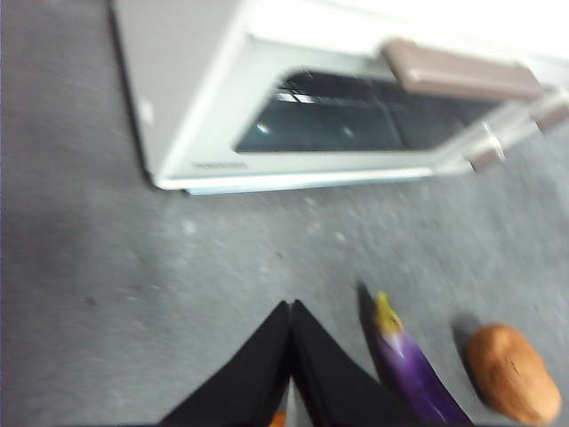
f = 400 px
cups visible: No.
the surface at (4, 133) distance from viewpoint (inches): 11.1
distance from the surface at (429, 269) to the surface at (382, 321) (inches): 4.1
